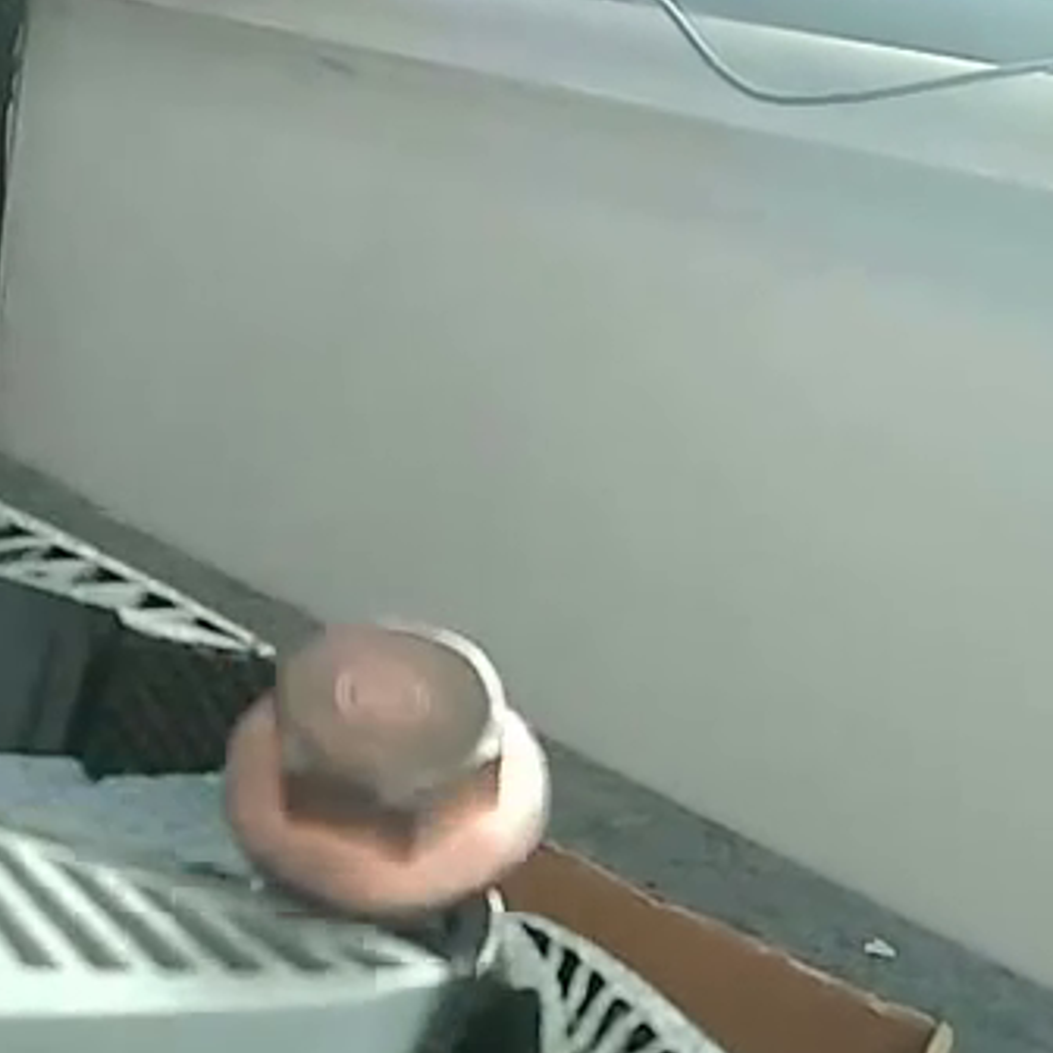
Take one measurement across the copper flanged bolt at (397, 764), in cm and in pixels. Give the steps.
Physical size ≈ 2.3 cm
Endpoints: (247, 855), (503, 701)
Apparent size = √((503 - 247)² + (855 - 701)²) = 299 px
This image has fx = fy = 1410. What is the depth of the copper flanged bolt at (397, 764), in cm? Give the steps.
Depth = focal length × physical size / apparent size = 1410 × 2.3 / 299 = 10.8 cm
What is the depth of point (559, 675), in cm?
55.8
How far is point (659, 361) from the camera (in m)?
0.506
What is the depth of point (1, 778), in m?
0.455
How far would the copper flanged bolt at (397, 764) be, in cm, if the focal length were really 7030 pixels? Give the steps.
Depth = focal length × physical size / apparent size = 7030 × 2.3 / 299 = 54.1 cm
